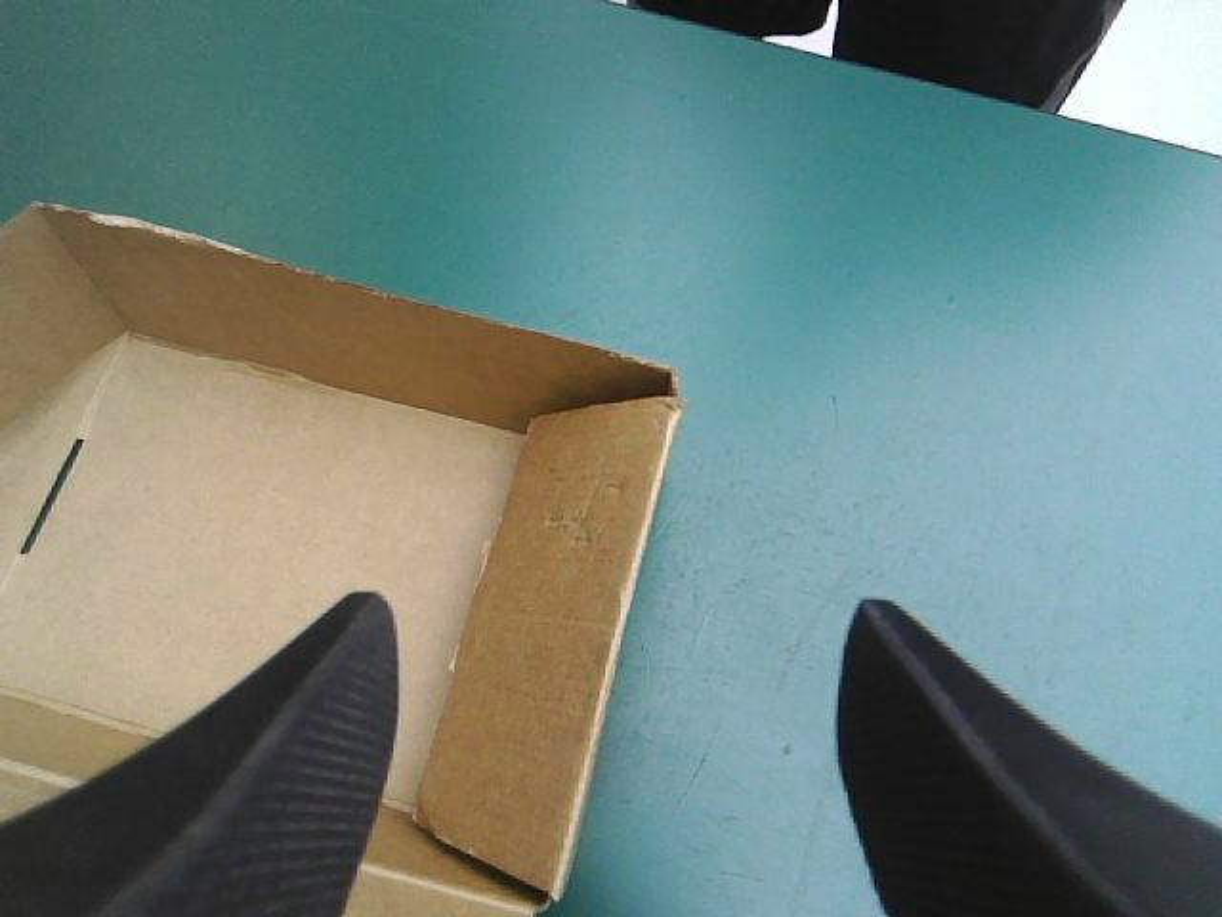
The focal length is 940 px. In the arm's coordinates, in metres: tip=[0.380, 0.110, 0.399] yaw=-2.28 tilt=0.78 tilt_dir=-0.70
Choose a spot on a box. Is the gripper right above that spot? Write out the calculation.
Box: pixel (243, 438)
Going straight down, the gripper lands at: (611, 781)
Offset right in the picture ≈ -0.180 m
Offset up in the picture ≈ 0.151 m
Picture right, in the arm's axes = (cos(yaw), sin(yaw)) = (cos(-2.28), sin(-2.28)) = (-0.651, -0.759)
Picture up, in the arm's axes = (-sin(yaw), cos(yaw)) = (0.759, -0.651)
Move = offset right × picture right + offset up × picture up = -0.180 × (-0.651, -0.759) + 0.151 × (0.759, -0.651) = (0.232, 0.038) m
New position = tip + move = (0.380, 0.110) + (0.232, 0.038) = (0.612, 0.148) m
Length of the move = √(0.232² + 0.038²) = 0.235 m
Lined up (within 0.02 m)? 0.235 ≥ 0.02, so no
